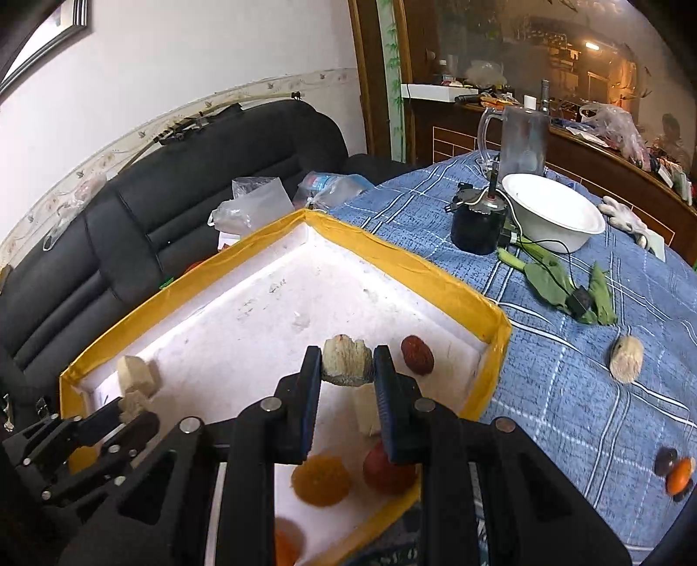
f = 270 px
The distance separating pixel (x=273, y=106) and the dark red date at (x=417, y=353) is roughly 106.7 cm.
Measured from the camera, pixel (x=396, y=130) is 115.3 cm away.
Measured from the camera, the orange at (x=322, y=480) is 11.1 cm away.
